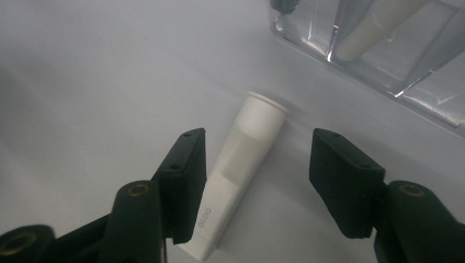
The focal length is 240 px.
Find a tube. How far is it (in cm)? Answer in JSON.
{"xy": [241, 159], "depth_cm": 12.1}
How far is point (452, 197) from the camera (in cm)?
11.5
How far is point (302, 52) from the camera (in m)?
0.145
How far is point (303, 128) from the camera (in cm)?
13.8
